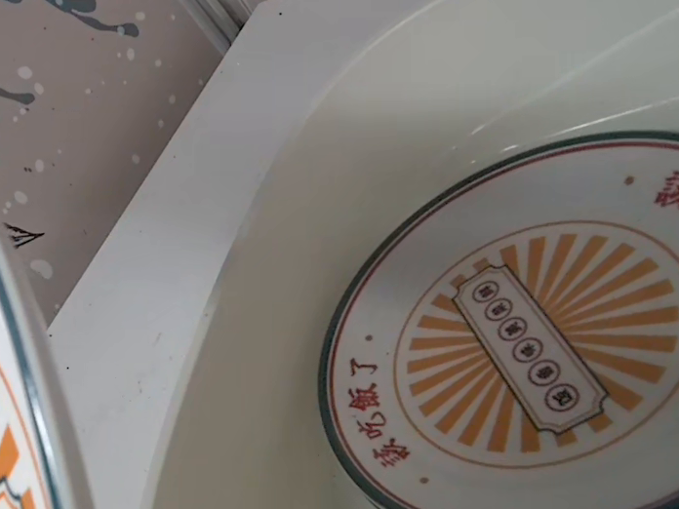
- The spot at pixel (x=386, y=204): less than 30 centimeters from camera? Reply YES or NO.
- NO
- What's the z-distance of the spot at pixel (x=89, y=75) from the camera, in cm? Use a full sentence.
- The camera is separated from the spot at pixel (x=89, y=75) by 69.6 centimeters.
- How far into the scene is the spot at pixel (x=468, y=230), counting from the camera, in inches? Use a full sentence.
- Seen from the camera, the spot at pixel (x=468, y=230) lies at a depth of 14.3 inches.
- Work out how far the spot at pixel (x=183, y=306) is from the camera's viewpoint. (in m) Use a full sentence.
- The spot at pixel (x=183, y=306) appears at a camera distance of 0.500 meters.
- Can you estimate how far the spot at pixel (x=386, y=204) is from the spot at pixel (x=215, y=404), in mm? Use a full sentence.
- The spot at pixel (x=386, y=204) lies at a distance from the spot at pixel (x=215, y=404) of about 157 millimeters.
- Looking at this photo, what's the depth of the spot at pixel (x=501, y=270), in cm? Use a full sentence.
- The z-distance from the camera to the spot at pixel (x=501, y=270) is 34.2 centimeters.
